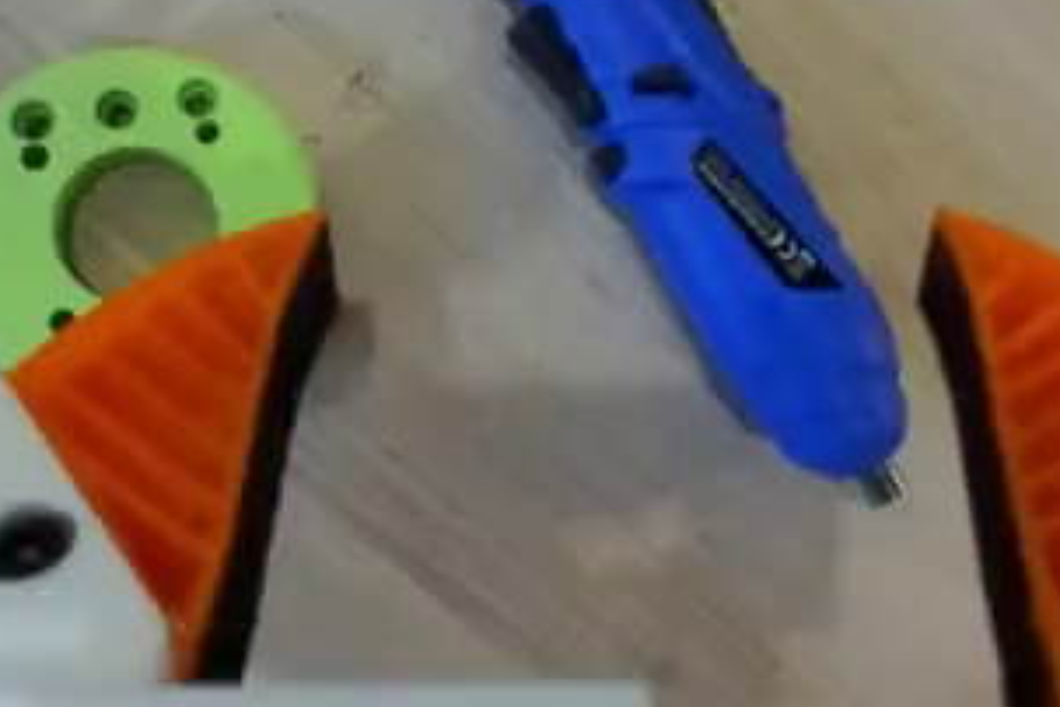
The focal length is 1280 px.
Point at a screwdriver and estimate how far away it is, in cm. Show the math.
Position in the image: (673, 176)
Edge pixels: (599, 195), (771, 94)
Apparent size = sqrt((771 - 599)^2 + (195 - 94)^2) = 199 px
Physical size ≈ 5.1 cm
Distance = focal length * physical size / apparent size = 1280 * 5.1 / 199 = 32.8 cm
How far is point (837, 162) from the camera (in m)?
0.381
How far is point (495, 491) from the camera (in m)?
0.344
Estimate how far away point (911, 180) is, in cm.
38.7
